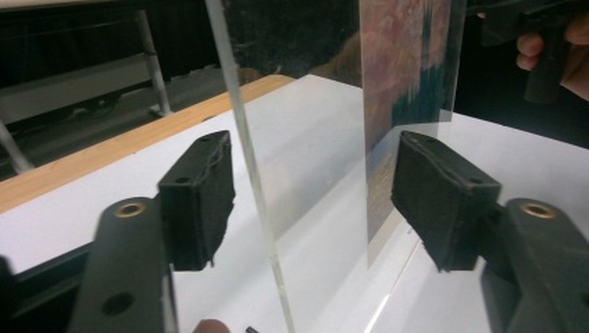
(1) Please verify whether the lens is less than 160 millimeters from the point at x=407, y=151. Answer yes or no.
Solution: yes
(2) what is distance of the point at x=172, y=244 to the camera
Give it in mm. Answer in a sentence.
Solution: In this image, the depth of the point at x=172, y=244 is roughly 78 millimeters.
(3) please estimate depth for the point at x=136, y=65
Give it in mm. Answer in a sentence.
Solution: From where the picture was taken, the point at x=136, y=65 is about 1632 millimeters away.
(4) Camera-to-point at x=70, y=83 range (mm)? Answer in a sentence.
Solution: From the lens, the point at x=70, y=83 is about 1437 millimeters away.
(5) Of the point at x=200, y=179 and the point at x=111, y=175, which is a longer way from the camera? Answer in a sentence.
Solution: Between the point at x=200, y=179 and the point at x=111, y=175, the more distant from the lens is the point at x=111, y=175.
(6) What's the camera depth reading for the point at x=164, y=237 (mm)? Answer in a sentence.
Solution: The point at x=164, y=237 sits 68 millimeters from the camera.
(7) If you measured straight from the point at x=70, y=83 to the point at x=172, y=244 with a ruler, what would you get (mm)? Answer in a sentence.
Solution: A string stretched from the point at x=70, y=83 to the point at x=172, y=244 would measure 1767 millimeters.
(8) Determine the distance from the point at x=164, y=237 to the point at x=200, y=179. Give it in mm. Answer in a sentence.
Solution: A straight line from the point at x=164, y=237 to the point at x=200, y=179 would be 16 millimeters long.
